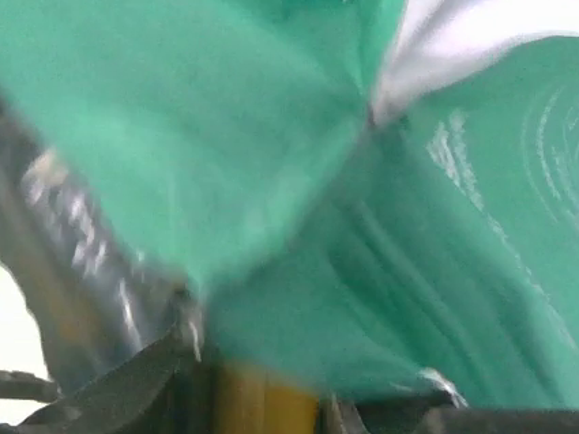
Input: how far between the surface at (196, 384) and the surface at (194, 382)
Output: 0.1 centimetres
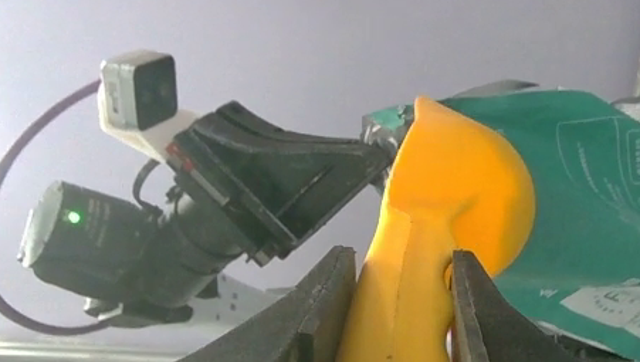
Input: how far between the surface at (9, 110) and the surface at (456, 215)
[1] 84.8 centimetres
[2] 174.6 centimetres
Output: [1] 84.8 centimetres
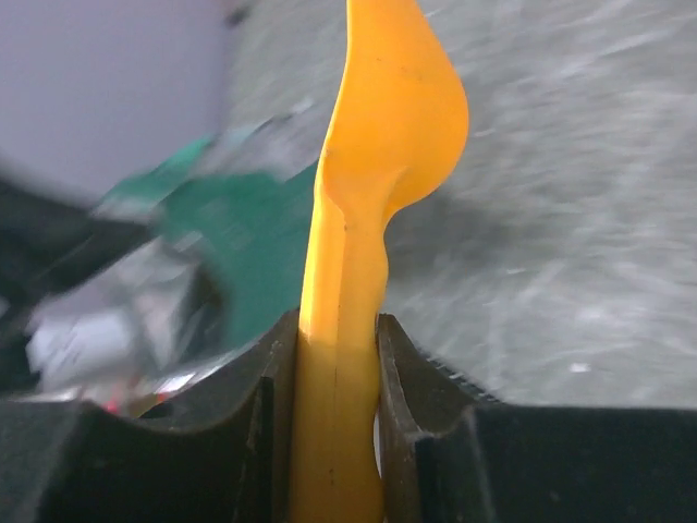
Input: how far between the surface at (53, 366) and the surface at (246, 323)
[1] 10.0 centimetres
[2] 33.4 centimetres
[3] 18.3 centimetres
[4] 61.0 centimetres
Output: [2] 33.4 centimetres
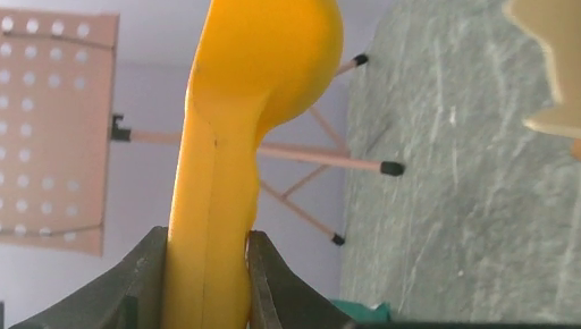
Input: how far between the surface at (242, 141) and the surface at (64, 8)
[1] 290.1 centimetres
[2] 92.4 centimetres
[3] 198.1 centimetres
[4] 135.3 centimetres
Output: [2] 92.4 centimetres
